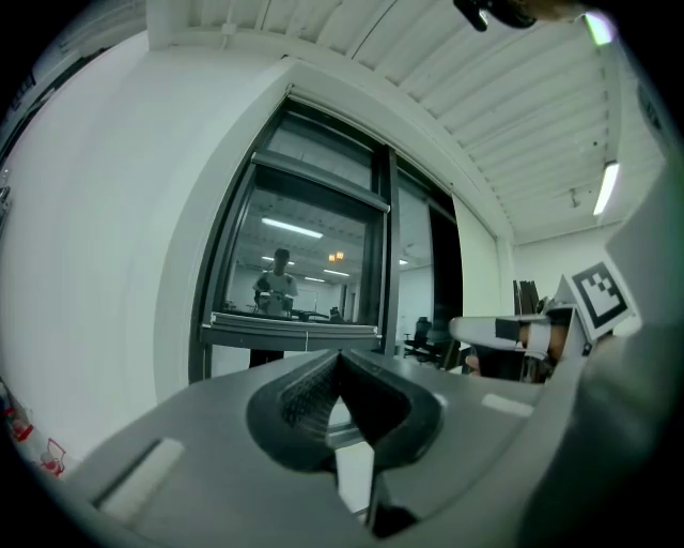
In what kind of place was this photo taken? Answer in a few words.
Indoors, in an office-like room

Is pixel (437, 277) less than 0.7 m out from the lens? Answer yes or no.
No

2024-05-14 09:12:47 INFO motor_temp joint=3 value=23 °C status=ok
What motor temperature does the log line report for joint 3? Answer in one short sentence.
The log reports a motor temperature of 23 °C for joint 3.

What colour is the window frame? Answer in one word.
Black

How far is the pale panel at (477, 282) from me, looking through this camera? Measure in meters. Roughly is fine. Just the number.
1.28

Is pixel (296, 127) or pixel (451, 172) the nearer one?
pixel (296, 127)

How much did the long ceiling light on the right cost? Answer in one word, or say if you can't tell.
Unknown

